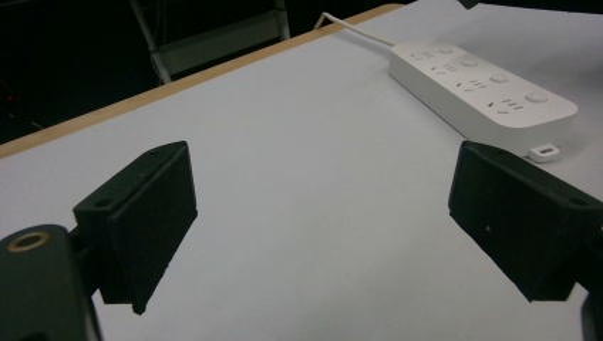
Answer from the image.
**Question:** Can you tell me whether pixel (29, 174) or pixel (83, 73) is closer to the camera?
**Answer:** pixel (29, 174)

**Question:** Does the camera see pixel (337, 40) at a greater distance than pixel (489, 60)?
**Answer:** Yes.

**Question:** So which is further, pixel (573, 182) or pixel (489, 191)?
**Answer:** pixel (573, 182)

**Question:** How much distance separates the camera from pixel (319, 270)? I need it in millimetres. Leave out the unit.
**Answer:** 196

